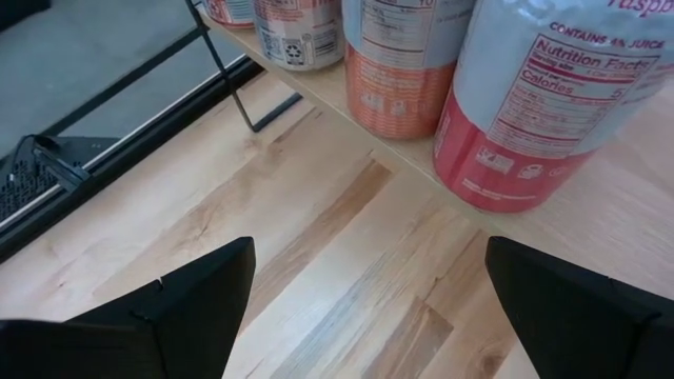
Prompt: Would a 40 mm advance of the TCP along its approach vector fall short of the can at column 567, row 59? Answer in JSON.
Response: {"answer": false}

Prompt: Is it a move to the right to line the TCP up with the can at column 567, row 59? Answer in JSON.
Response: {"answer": true}

